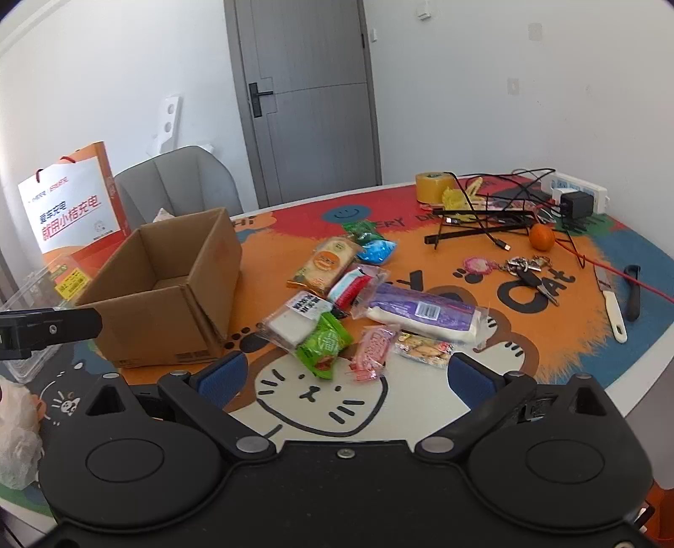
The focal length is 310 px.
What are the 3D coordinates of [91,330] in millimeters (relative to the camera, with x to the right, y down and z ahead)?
(-175, 36, 161)

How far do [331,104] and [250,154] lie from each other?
63.0cm

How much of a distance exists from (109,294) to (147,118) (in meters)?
1.903

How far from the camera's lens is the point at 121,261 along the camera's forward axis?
1.156 feet

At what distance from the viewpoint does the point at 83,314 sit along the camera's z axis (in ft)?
0.511

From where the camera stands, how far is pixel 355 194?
70.9 centimetres

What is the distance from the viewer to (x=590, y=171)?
0.551 metres

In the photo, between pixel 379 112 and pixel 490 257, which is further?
pixel 379 112

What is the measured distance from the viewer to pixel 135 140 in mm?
1589

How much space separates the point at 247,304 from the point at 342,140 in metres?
1.872

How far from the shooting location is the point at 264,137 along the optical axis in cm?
185.7

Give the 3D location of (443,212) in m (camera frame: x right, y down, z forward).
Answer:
(0.173, -0.116, 0.533)

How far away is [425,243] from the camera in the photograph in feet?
1.492

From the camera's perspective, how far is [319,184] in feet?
6.970

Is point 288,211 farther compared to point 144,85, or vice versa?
point 144,85

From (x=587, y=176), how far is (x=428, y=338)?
2.146 ft

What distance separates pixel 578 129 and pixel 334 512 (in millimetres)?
855

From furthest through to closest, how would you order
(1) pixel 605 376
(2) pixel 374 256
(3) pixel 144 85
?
(3) pixel 144 85 > (2) pixel 374 256 > (1) pixel 605 376

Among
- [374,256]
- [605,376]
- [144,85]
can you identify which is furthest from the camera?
[144,85]

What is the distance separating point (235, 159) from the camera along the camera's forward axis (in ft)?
6.165

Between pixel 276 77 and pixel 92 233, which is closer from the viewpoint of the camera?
pixel 92 233

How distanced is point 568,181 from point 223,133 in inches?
75.45

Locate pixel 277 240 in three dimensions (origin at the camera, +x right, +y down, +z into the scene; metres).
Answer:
(-0.121, -0.066, 0.542)
